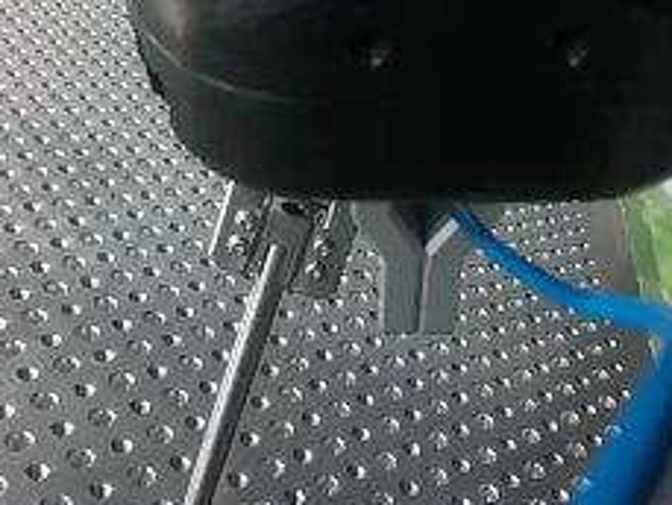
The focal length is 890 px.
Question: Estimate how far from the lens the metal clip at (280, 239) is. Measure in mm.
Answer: That's 212 mm.

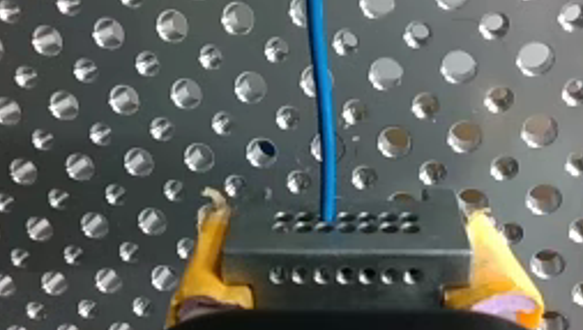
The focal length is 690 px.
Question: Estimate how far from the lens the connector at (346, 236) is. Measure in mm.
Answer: That's 114 mm.

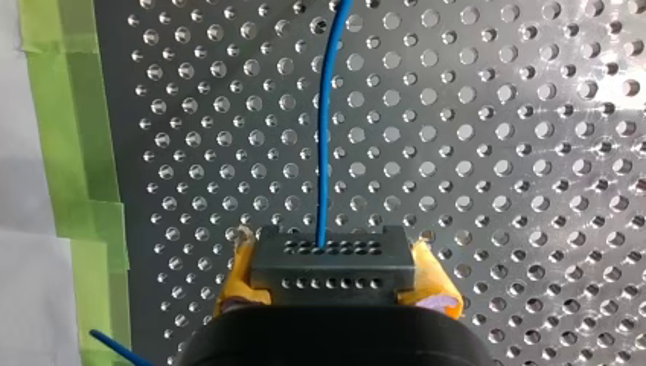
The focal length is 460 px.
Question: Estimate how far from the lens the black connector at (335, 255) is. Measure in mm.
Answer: That's 118 mm.

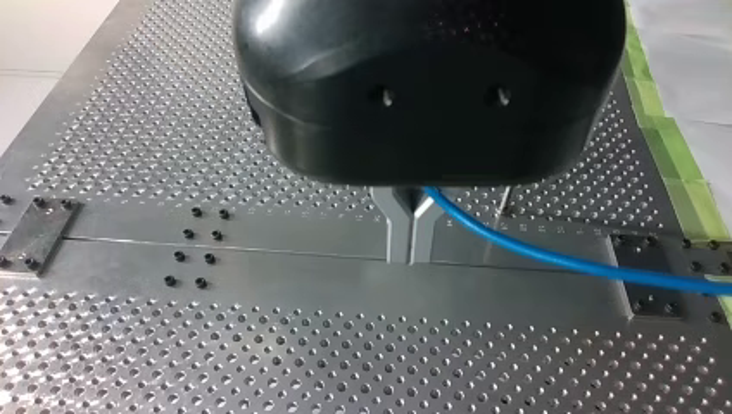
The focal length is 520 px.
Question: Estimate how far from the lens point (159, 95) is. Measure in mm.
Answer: That's 709 mm.

